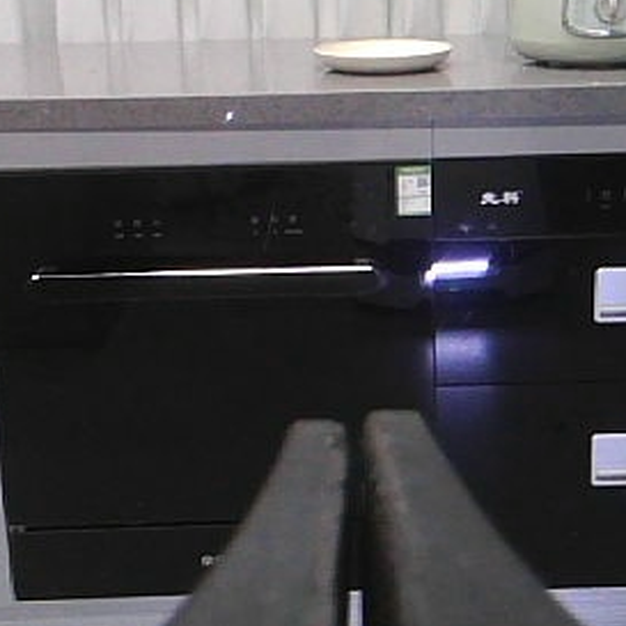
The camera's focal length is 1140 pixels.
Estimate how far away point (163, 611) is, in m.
1.595
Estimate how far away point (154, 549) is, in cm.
157.0
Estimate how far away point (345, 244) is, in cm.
145.6
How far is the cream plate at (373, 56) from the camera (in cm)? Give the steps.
Actual span ≈ 18.0 cm
Opposite edges: (317, 56), (445, 56)
Apparent span = 445 - 317 = 128 px
Distance from the camera = focal length · actual span / apparent span = 1140 · 18.0 / 128 = 160.3 cm
